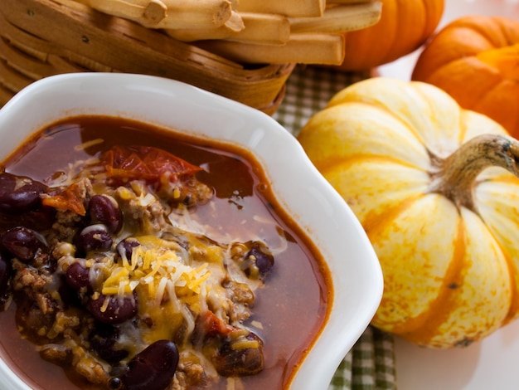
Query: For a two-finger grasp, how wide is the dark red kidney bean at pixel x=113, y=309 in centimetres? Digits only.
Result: 0.8
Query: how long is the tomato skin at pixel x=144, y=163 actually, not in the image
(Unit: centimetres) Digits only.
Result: 3.2
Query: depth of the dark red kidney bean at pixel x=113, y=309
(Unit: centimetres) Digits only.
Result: 27.2
